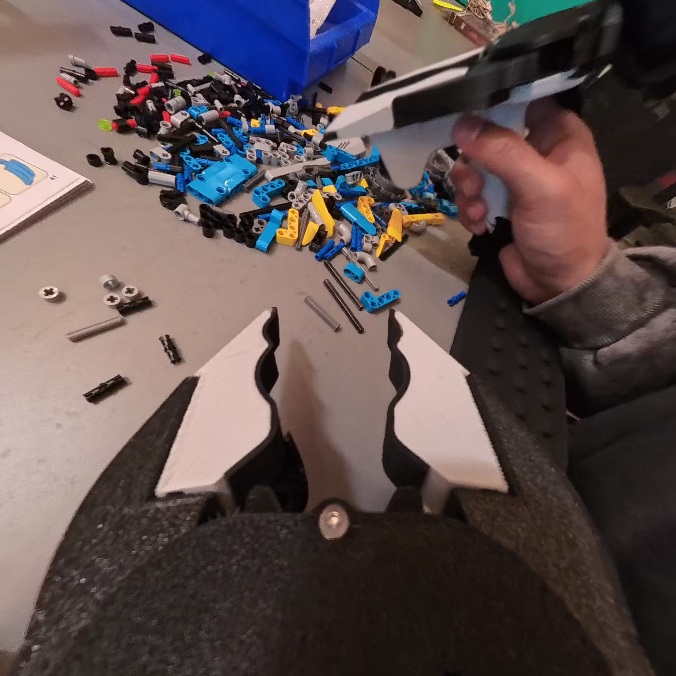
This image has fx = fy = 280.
[request] Need the farther of point (351, 457) and point (469, 367) from the camera.
1) point (351, 457)
2) point (469, 367)
[reply] 2
[request] Depth of point (356, 262) from the viewer?
1) 51 mm
2) 108 mm
3) 473 mm
4) 226 mm
[reply] 4
[request] For this image, is the camera closer to point (29, 561) or not, when compared with point (129, 127)?
1) Yes
2) No
[reply] 1
[request] Taking depth into account, what's the distance between point (129, 127) and point (159, 51)?
1) 58 mm
2) 125 mm
[reply] 2
[request] What's the depth to point (159, 51)?
1) 147 mm
2) 264 mm
[reply] 2
[request] Give the depth of point (536, 344) relative to the camera.
1) 228 mm
2) 143 mm
[reply] 1
[request] What is the true 3D distance from point (469, 367) to point (536, 344)?
1) 77 mm
2) 41 mm
3) 22 mm
[reply] 1
